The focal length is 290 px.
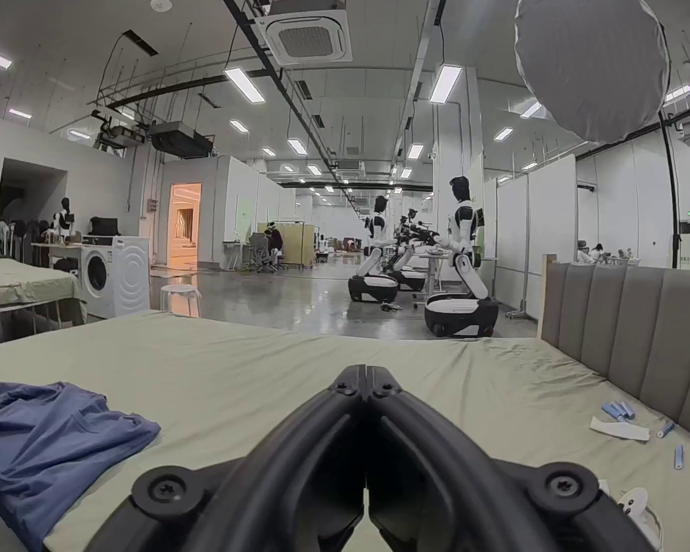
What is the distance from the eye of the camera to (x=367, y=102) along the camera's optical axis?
22.005 ft

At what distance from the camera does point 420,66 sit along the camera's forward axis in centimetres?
419.5

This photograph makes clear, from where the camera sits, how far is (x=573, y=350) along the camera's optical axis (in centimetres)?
80.3

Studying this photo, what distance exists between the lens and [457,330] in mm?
2531

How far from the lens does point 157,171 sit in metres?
6.656

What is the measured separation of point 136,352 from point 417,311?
3351 millimetres

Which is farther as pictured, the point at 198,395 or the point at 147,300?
the point at 147,300

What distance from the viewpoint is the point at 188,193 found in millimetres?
7095

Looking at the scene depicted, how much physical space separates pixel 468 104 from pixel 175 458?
24.258ft

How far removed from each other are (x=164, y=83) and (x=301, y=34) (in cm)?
563.5

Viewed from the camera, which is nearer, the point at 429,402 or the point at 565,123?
the point at 429,402

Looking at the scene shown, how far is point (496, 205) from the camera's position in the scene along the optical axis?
3.993 m

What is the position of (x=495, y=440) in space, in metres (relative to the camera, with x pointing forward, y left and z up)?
(0.474, -0.296, -0.342)

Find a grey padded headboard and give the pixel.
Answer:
(675, 350)

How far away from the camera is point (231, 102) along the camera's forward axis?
6.458 metres

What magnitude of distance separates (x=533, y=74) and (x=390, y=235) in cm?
435.6

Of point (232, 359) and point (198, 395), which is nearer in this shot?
point (198, 395)

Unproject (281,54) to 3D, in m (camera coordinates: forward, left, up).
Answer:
(2.907, 0.861, 2.794)

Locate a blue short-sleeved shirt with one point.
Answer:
(49, 447)
